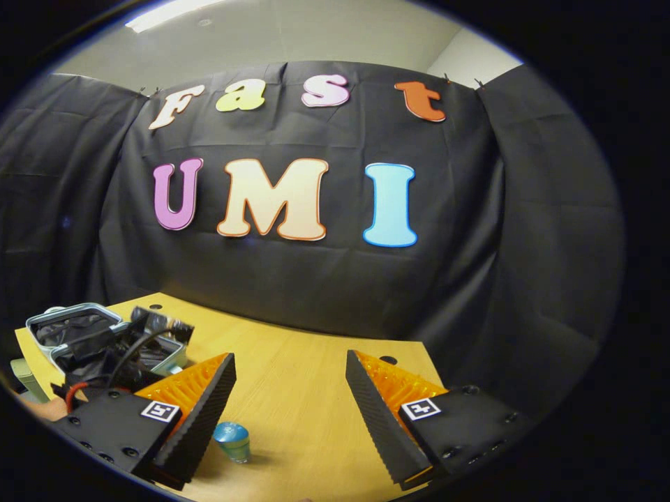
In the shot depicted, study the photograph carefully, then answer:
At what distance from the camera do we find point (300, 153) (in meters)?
0.71

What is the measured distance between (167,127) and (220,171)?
0.51 meters

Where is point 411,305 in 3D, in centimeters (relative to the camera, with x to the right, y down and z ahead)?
(27.3, 20.8, 73.2)

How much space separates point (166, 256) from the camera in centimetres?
71.3

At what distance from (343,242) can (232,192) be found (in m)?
0.43

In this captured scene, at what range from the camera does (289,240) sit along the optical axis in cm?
71.3

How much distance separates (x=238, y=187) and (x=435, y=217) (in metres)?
0.69

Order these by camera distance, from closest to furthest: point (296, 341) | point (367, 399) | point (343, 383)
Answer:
point (367, 399)
point (343, 383)
point (296, 341)

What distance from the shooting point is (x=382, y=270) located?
716 mm

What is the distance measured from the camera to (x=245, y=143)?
0.70 metres

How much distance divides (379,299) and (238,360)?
0.49m

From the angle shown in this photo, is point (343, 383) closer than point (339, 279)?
Yes

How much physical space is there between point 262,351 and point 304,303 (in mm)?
237

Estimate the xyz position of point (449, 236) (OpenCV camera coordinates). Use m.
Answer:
(0.403, -0.057, 0.706)

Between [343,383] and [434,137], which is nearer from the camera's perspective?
[343,383]

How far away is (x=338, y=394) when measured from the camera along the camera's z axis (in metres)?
0.43

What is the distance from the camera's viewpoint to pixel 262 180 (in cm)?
70.0

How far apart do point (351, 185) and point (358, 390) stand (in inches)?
27.16

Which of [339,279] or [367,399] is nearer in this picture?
[367,399]

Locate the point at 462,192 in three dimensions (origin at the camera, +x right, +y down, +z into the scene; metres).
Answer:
(0.472, -0.239, 0.694)

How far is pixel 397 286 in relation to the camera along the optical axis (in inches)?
28.38

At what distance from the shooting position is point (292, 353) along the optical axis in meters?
0.58

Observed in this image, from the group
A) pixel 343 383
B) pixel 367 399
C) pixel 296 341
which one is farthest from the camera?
pixel 296 341
